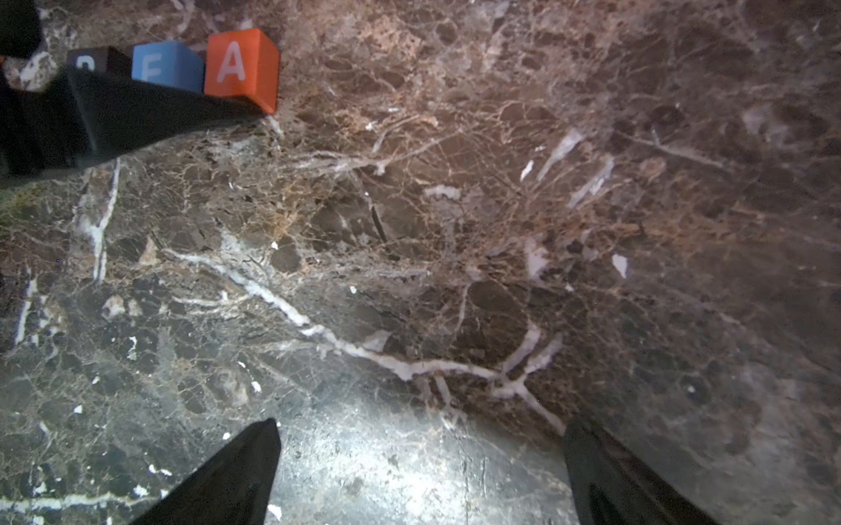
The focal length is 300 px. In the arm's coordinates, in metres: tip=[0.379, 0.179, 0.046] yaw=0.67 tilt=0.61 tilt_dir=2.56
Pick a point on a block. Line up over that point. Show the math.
Block: pixel (243, 57)
Going straight down, the gripper lands at: (434, 405)
Offset right in the picture ≈ -0.085 m
Offset up in the picture ≈ 0.147 m
Picture right, in the arm's axes = (cos(yaw), sin(yaw)) = (cos(0.67), sin(0.67)) = (0.784, 0.621)
Picture up, in the arm's axes = (-sin(yaw), cos(yaw)) = (-0.621, 0.784)
Move = offset right × picture right + offset up × picture up = -0.085 × (0.784, 0.621) + 0.147 × (-0.621, 0.784) = (-0.158, 0.062) m
Target = tip + move = (0.379, 0.179) + (-0.158, 0.062) = (0.221, 0.241) m
Distance to move = √((-0.158)² + 0.062²) = 0.170 m
Lined up already (within 0.02 m)? 0.170 ≥ 0.02, so no
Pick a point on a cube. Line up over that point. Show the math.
Cube: pixel (97, 59)
Going straight down, the gripper lands at: (434, 405)
Offset right in the picture ≈ -0.176 m
Offset up in the picture ≈ 0.161 m
Picture right, in the arm's axes = (cos(yaw), sin(yaw)) = (cos(0.67), sin(0.67)) = (0.784, 0.621)
Picture up, in the arm's axes = (-sin(yaw), cos(yaw)) = (-0.621, 0.784)
Move = offset right × picture right + offset up × picture up = -0.176 × (0.784, 0.621) + 0.161 × (-0.621, 0.784) = (-0.238, 0.017) m
Target = tip + move = (0.379, 0.179) + (-0.238, 0.017) = (0.141, 0.196) m
Distance to move = √((-0.238)² + 0.017²) = 0.239 m
Lined up already (within 0.02 m)? 0.239 ≥ 0.02, so no
